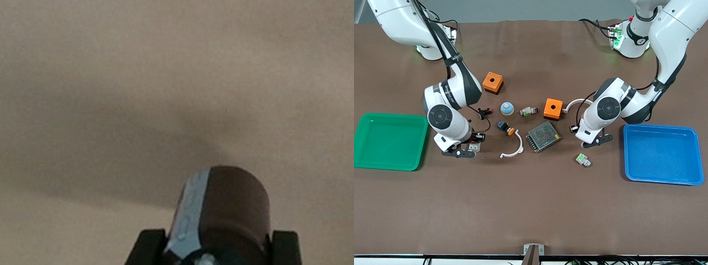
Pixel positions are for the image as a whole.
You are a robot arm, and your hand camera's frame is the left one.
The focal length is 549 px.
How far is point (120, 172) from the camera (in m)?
0.20
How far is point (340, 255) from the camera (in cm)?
20.9
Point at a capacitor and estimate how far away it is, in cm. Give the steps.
Pixel: (217, 247)
Edges: (165, 245), (268, 245)
Apparent size = 268 - 165 = 103 px
Real size ~ 2.7 cm
Distance from the camera = focal length * real size / apparent size = 549 * 2.7 / 103 = 14.4 cm
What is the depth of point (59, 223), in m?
0.20
